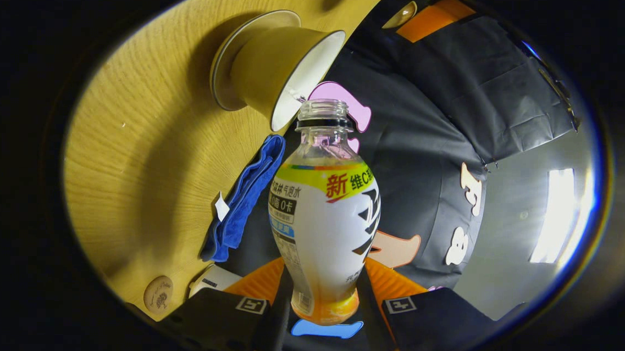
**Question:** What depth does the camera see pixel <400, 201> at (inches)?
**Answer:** 27.0 inches.

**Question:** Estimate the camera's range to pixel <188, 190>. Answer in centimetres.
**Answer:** 20.0 centimetres.

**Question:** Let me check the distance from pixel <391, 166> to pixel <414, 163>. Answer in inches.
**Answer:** 5.8 inches.

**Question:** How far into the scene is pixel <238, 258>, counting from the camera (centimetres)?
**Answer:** 54.1 centimetres.

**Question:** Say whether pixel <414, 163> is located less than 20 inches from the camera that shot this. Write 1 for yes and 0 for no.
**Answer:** 0

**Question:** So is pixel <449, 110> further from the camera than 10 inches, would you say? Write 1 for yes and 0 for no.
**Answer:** 1

